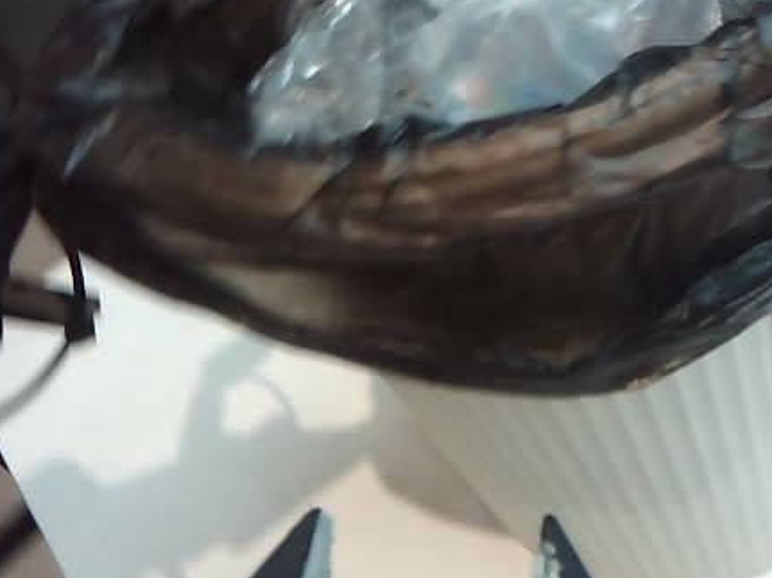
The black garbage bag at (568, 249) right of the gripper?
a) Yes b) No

a

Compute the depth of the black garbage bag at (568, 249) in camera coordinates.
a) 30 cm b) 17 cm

b

